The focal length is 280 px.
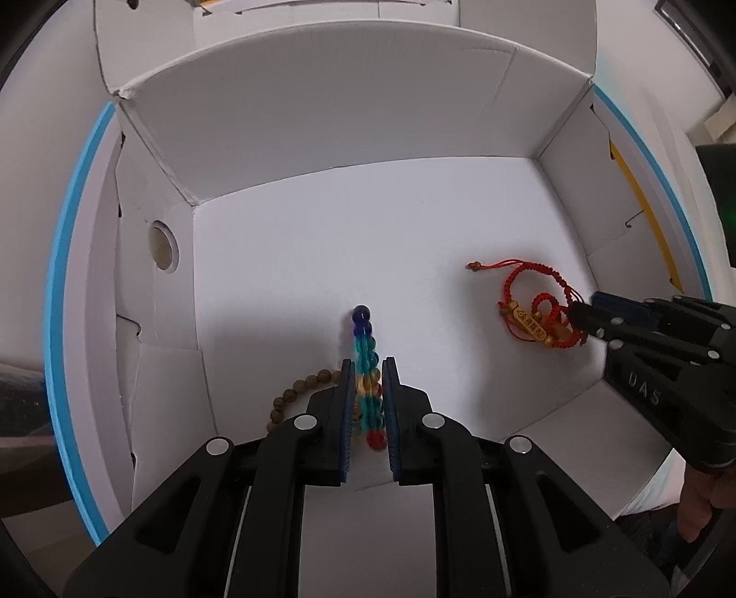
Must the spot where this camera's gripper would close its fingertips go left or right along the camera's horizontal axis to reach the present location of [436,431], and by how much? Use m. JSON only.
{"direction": "right", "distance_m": 0.020}

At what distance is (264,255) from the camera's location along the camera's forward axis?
7.06 inches

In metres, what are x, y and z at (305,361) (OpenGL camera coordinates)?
(-0.036, -0.035, -0.165)

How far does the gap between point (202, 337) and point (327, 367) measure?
0.09m

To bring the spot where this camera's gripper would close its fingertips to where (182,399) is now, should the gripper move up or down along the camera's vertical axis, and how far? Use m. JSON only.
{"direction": "down", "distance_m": 0.019}

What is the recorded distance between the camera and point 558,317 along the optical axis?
6.66 inches

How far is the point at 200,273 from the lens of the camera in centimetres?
17.3

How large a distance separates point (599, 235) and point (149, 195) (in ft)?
1.12

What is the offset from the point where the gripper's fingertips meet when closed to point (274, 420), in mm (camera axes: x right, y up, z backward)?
(-54, -35, -21)

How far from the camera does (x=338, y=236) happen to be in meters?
0.19

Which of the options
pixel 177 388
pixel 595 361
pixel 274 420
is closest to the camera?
pixel 177 388

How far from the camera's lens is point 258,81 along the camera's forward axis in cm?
11.0

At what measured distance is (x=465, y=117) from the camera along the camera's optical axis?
0.17 m

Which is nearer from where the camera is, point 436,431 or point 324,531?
point 436,431

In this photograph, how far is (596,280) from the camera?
0.20 metres

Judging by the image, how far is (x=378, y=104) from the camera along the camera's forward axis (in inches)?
5.88

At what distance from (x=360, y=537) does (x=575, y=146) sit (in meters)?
0.35

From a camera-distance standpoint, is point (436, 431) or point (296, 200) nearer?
point (436, 431)

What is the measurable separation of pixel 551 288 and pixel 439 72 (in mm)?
177

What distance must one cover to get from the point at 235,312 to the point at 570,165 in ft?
1.00

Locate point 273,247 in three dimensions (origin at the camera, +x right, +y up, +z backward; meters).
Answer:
(-0.061, 0.037, -0.181)

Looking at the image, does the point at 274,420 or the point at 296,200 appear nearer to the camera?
the point at 274,420

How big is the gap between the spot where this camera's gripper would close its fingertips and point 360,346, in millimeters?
24

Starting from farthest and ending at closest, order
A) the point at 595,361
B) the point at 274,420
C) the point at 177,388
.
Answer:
the point at 595,361, the point at 274,420, the point at 177,388

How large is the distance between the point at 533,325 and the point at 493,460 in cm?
13.7

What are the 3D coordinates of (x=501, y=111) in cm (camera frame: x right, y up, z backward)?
(10.6, 14.9, -16.4)

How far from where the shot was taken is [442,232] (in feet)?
0.63
